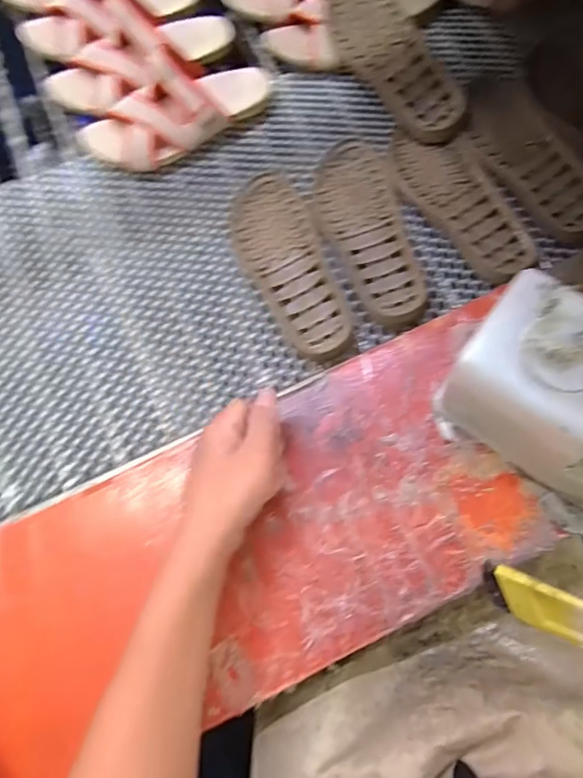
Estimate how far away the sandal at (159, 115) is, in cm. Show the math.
Endpoints: (101, 161), (259, 67)
Actual size ≈ 22.5 cm
Apparent size = √((259 - 101)² + (161 - 67)²) = 184 px
Focal length ≈ 470 px
Distance = focal length × actual size / apparent size = 470 × 22.5 / 184 = 57.5 cm
